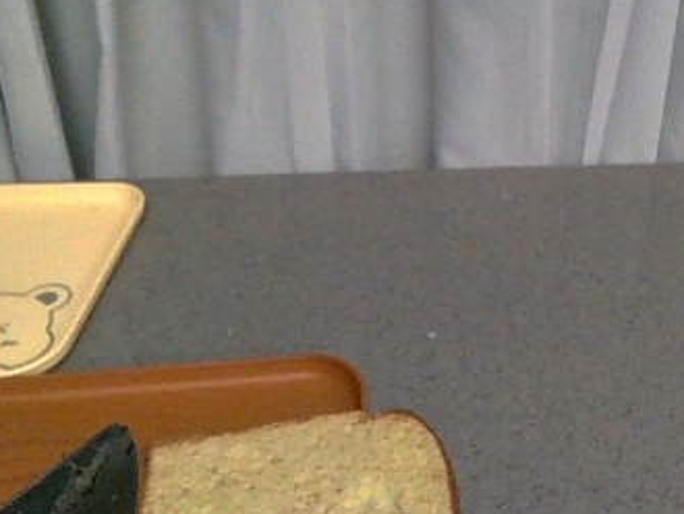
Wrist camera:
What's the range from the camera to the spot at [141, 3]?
~25.0 inches.
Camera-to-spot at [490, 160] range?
~26.5 inches.
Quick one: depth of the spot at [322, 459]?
~15.1 inches.
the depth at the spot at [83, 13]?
~25.2 inches.
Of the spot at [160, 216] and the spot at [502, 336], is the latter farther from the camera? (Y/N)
N.
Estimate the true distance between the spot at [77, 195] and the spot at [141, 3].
~6.2 inches.
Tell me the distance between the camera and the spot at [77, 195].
~26.4 inches.
